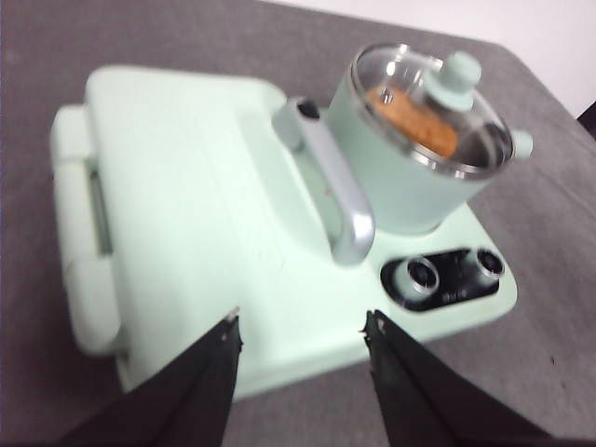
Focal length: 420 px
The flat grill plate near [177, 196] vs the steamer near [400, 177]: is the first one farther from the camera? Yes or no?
No

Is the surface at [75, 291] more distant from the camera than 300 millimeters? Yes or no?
No

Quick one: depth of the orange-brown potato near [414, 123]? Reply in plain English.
Maybe 350 millimeters.

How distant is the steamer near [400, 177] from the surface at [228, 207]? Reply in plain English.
Straight line: 135 millimeters.

